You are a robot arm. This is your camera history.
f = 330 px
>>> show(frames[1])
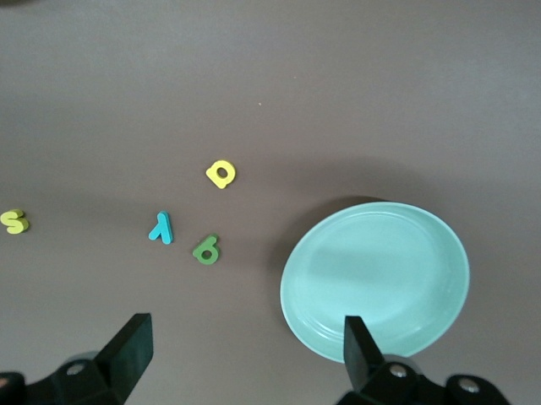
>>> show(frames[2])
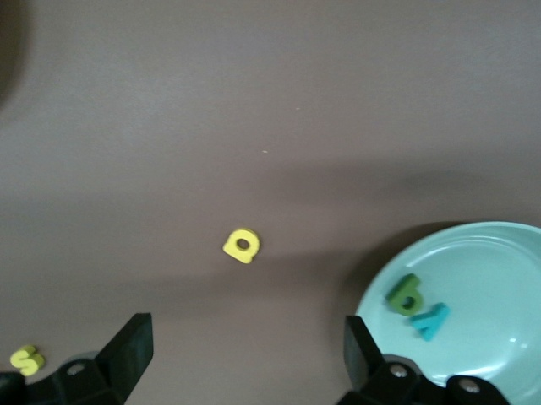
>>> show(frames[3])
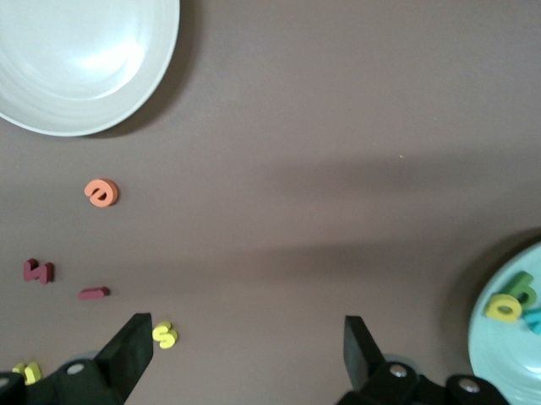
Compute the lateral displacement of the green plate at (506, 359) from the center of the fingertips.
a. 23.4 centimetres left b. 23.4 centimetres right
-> b. 23.4 centimetres right
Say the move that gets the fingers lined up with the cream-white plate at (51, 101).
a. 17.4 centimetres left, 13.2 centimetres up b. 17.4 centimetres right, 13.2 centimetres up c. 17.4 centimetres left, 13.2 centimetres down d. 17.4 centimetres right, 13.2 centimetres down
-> a. 17.4 centimetres left, 13.2 centimetres up
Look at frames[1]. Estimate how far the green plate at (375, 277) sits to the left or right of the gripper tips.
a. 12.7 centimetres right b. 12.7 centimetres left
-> a. 12.7 centimetres right
